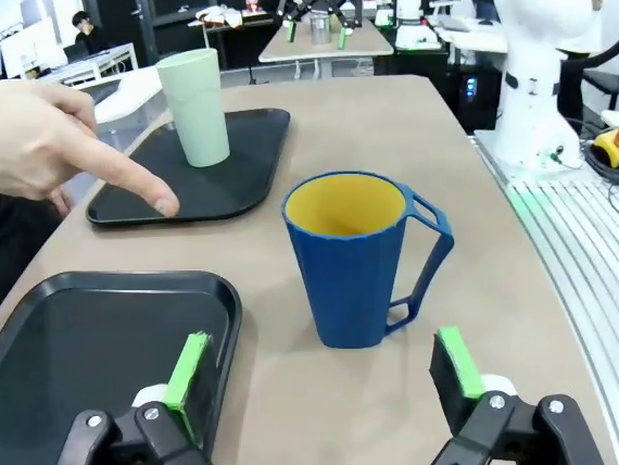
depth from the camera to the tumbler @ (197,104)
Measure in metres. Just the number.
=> 0.497
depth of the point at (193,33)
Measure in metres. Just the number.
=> 4.236
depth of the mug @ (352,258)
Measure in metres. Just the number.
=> 0.218
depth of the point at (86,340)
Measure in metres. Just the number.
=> 0.309
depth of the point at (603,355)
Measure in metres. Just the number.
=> 0.376
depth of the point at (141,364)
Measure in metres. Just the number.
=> 0.286
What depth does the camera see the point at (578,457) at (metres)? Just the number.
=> 0.065
